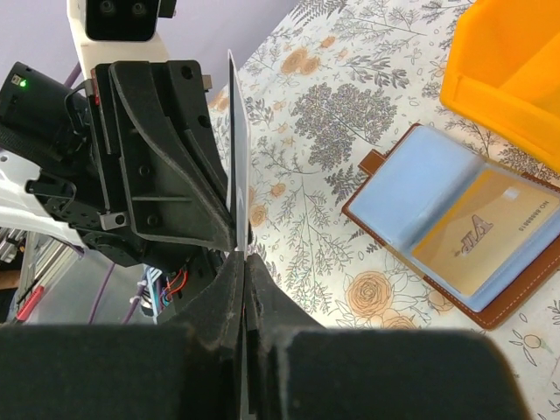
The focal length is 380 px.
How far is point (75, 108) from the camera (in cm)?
27.4
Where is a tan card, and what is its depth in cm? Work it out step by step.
Location: (502, 207)
Endpoints: (442, 277), (526, 183)
Span in pixels = √((526 - 442)² + (277 - 183)²) = 126 px
True span ≈ 8.6 cm
Depth = focal length × true span / span in pixels = 380 × 8.6 / 126 = 25.9 cm
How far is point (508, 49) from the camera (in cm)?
28.8
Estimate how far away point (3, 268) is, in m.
1.227
